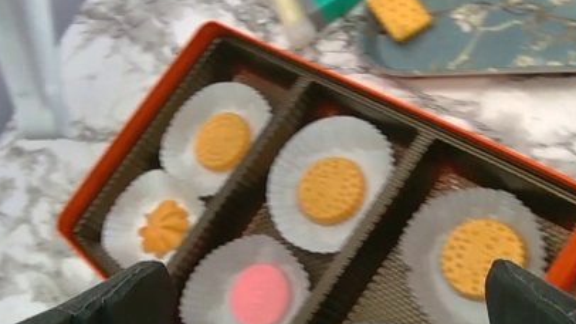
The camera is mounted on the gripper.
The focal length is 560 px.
Operator: Counting pixel rows from the top of the image, which of the white paper cup or the pink round has the lower row index?
Robot: the white paper cup
Operator: If the picture were mirrored top-to-bottom, would the orange flower at (166,226) then sit nearer the bottom edge than the pink round?
Robot: yes
Operator: Starting from the centre of the picture, which direction leads toward the white paper cup, left or right?
Robot: left
Operator: If you stood beside the camera facing the same way as the lens, which side is the white paper cup on, left or right?
Robot: left
Operator: If you spun the picture half a turn, which of the orange flower at (166,226) or the white paper cup would sit lower in the frame?
Robot: the white paper cup
